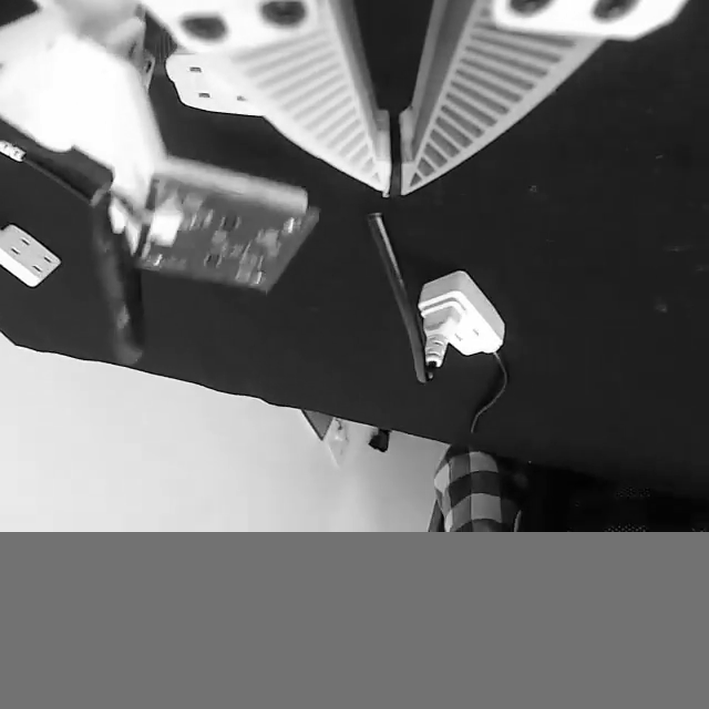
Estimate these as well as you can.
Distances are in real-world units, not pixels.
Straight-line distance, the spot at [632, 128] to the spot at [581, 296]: 9cm.
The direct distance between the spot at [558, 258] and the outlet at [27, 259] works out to 40cm.
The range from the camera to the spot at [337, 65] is 9cm.
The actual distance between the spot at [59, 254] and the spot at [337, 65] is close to 42cm.
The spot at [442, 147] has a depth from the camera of 11cm.
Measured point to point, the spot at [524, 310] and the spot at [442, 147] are 19cm apart.
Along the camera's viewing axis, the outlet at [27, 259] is 41cm out.
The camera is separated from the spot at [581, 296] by 26cm.
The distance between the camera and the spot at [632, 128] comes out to 19cm.
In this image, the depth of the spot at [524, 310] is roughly 28cm.
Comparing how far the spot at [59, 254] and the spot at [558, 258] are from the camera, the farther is the spot at [59, 254].
